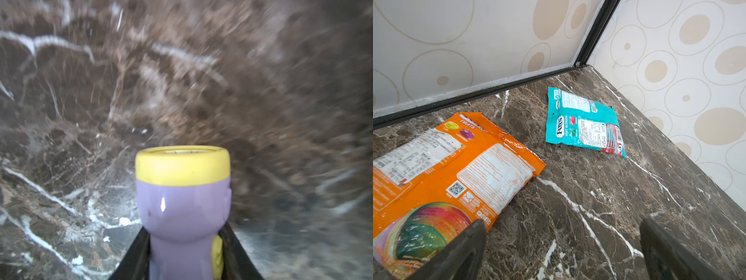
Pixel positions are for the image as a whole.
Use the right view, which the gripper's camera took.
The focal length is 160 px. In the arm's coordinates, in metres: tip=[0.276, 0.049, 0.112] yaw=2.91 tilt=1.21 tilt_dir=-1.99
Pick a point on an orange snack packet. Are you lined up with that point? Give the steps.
Orange snack packet: pixel (438, 174)
Going straight down, the gripper lands at: (518, 251)
Offset right in the image ≈ -0.093 m
Offset up in the image ≈ 0.049 m
Image right, in the arm's axes = (cos(yaw), sin(yaw)) = (cos(2.91), sin(2.91)) = (-0.973, 0.230)
Image up, in the arm's axes = (-sin(yaw), cos(yaw)) = (-0.230, -0.973)
Move = offset right · image right + offset up · image up = -0.093 · (-0.973, 0.230) + 0.049 · (-0.230, -0.973) = (0.079, -0.069) m
Target = tip + move = (0.276, 0.049) + (0.079, -0.069) = (0.355, -0.020) m
Distance to move = √(0.079² + (-0.069)²) = 0.105 m
Lined up (within 0.02 m)? 0.105 ≥ 0.02, so no
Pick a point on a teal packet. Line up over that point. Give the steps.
Teal packet: pixel (583, 121)
Going straight down, the gripper lands at: (518, 251)
Offset right in the image ≈ 0.081 m
Offset up in the image ≈ 0.194 m
Image right, in the arm's axes = (cos(yaw), sin(yaw)) = (cos(2.91), sin(2.91)) = (-0.973, 0.230)
Image up, in the arm's axes = (-sin(yaw), cos(yaw)) = (-0.230, -0.973)
Move = offset right · image right + offset up · image up = 0.081 · (-0.973, 0.230) + 0.194 · (-0.230, -0.973) = (-0.123, -0.170) m
Target = tip + move = (0.276, 0.049) + (-0.123, -0.170) = (0.153, -0.121) m
Distance to move = √((-0.123)² + (-0.170)²) = 0.210 m
Already lined up (within 0.02 m)? 0.210 ≥ 0.02, so no
